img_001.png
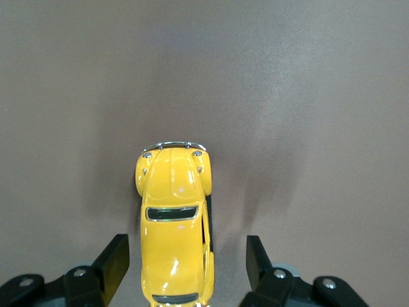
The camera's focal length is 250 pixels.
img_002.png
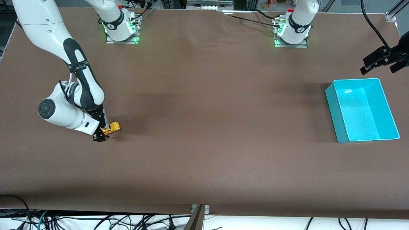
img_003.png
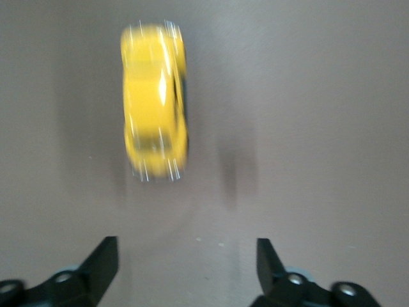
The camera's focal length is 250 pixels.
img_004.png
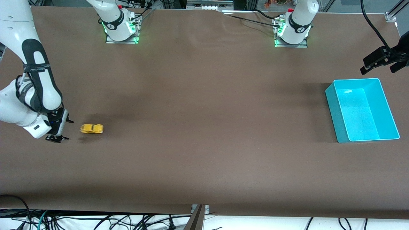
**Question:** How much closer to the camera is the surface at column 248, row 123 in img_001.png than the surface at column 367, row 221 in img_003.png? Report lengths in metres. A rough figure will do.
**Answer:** 0.04

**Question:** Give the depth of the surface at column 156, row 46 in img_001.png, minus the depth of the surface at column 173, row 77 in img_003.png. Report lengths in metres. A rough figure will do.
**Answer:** 0.03

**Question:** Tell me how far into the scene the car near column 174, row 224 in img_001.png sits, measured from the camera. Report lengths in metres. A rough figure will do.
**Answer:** 0.14

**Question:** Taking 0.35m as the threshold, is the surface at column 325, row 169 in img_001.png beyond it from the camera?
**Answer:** No.

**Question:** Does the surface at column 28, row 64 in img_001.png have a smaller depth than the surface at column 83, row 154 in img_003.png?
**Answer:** Yes.

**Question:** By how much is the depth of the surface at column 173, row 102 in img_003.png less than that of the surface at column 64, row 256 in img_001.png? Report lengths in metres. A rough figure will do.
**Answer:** 0.03

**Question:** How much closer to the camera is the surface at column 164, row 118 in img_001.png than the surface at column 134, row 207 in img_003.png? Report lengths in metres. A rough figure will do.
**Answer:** 0.03

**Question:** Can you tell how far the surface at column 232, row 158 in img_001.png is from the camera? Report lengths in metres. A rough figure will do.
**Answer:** 0.17

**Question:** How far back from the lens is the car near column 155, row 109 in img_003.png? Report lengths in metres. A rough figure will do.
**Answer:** 0.14

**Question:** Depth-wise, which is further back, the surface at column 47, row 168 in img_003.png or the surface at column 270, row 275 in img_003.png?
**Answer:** surface at column 47, row 168 in img_003.png

